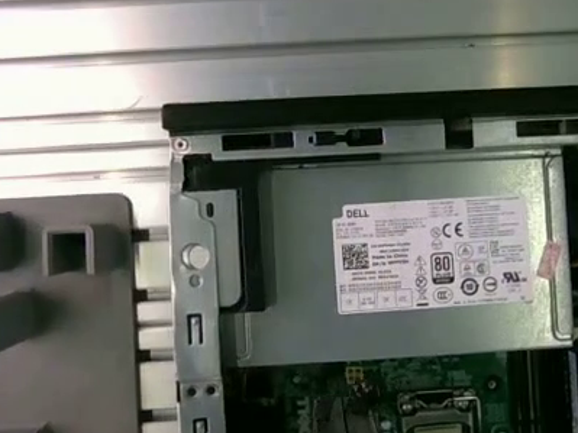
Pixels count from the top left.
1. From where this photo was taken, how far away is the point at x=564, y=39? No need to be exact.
38 centimeters from the camera.
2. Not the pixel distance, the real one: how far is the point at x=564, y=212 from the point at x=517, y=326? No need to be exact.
Looks like 5 centimeters.
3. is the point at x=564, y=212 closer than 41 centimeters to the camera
Yes.
